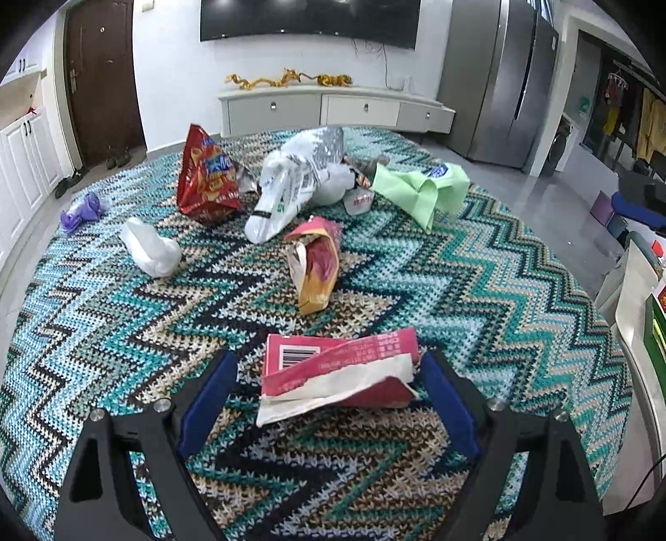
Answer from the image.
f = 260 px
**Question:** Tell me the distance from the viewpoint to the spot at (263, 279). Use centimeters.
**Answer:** Around 17.2 cm.

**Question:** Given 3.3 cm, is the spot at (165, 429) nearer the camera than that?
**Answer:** no

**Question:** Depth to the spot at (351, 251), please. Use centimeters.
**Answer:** Close to 19.8 cm.

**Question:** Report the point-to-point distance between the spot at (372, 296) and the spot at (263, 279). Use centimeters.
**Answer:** About 7.4 cm, straight-line.

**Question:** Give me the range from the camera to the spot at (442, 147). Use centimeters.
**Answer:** About 196.9 cm.

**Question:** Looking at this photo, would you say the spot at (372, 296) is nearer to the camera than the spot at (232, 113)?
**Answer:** yes

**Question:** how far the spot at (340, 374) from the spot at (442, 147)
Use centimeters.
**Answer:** It comes to 240.0 cm.

